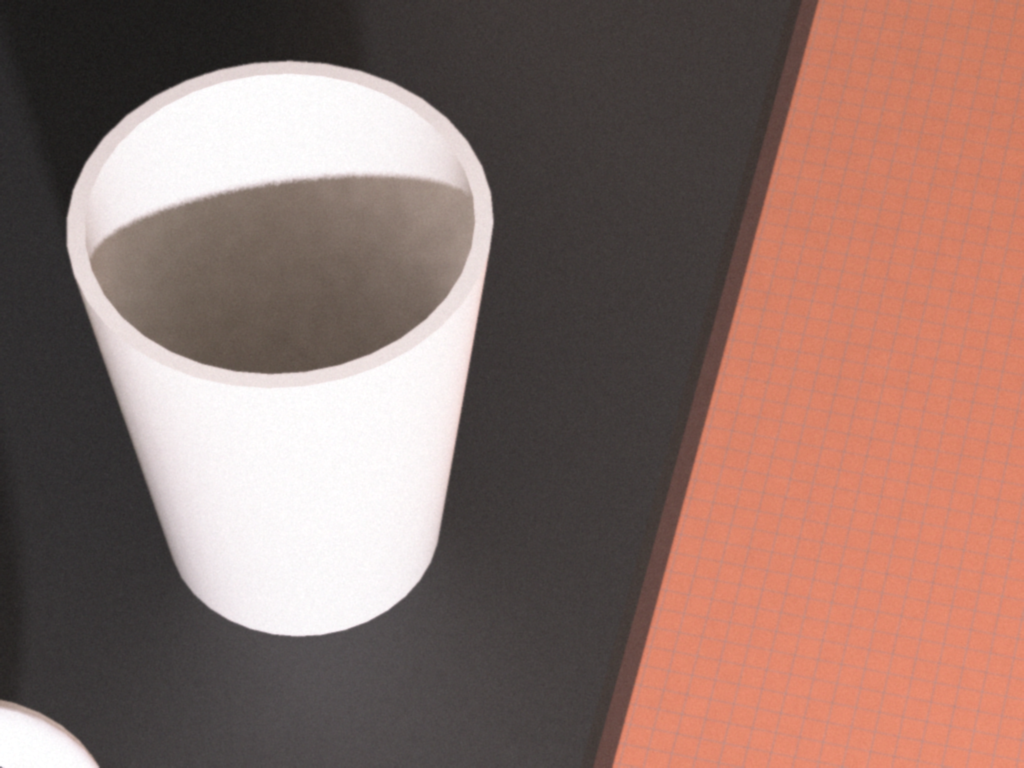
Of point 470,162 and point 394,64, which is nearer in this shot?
point 470,162

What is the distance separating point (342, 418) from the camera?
70.4cm

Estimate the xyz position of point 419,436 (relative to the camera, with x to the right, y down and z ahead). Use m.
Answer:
(-0.016, 0.009, 0.725)

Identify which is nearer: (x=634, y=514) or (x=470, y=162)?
(x=470, y=162)

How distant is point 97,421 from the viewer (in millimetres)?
798

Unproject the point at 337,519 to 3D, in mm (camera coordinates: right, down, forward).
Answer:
(-30, 24, 733)

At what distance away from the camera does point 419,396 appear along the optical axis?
71.3 centimetres

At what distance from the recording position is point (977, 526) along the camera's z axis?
1599mm

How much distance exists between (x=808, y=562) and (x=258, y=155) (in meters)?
0.86

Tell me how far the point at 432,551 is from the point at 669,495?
4.9 centimetres

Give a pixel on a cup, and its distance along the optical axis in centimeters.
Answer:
[284, 279], 76.9 centimeters

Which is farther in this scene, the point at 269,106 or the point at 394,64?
the point at 394,64

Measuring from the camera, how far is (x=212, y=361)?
0.78 metres

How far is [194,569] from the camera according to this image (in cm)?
76.2

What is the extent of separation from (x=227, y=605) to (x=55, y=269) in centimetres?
9.2

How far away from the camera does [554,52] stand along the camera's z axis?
0.85 m

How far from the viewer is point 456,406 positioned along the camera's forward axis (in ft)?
2.42
